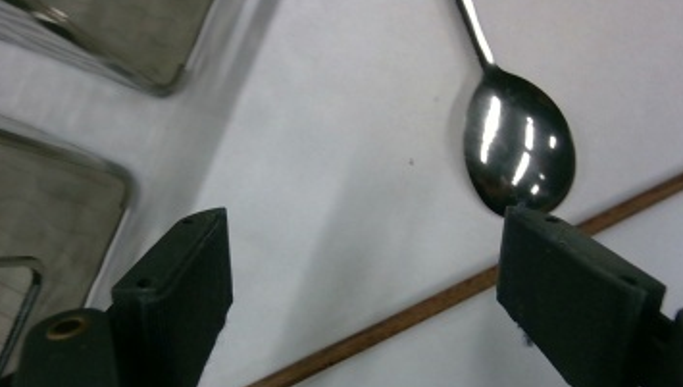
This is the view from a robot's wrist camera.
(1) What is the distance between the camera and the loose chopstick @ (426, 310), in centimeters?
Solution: 14.6 centimeters.
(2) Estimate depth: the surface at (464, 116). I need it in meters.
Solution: 0.153 meters.
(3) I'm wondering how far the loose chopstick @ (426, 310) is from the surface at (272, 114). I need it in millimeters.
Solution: 92 millimeters.
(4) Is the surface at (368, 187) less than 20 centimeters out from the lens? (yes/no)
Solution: Yes.
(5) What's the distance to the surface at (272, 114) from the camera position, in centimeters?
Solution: 16.0 centimeters.
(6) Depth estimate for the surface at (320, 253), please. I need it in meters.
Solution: 0.152 meters.
